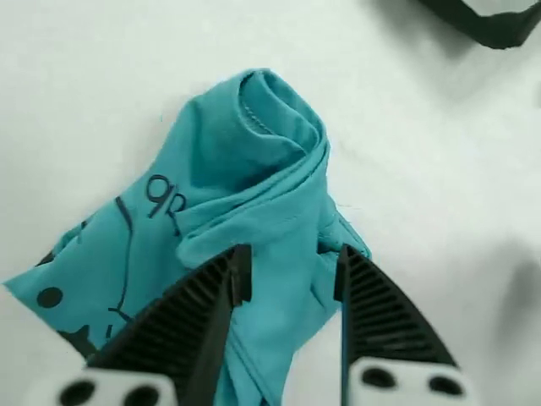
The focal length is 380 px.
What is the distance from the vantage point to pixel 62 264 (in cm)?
17.3

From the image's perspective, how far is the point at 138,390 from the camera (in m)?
0.072

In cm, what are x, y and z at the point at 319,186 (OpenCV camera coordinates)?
(2.2, -0.7, 17.2)

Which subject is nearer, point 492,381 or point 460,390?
point 460,390

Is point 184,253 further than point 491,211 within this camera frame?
No

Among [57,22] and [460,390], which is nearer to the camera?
[460,390]

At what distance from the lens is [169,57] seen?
199 mm

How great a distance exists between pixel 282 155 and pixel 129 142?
89 millimetres

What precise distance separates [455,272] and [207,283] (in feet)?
0.505

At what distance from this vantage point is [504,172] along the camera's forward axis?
0.199 meters

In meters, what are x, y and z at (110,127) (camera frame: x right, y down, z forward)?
(-0.086, -0.041, 0.205)

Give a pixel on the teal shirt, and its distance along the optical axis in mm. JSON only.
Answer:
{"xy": [237, 178], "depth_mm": 180}

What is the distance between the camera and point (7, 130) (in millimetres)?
208

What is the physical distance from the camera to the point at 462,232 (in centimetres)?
20.4

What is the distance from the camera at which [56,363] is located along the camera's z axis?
0.740 feet

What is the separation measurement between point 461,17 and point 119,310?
0.686 ft

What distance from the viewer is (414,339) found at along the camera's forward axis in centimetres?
8.7

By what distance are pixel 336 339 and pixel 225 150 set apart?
12.3 cm
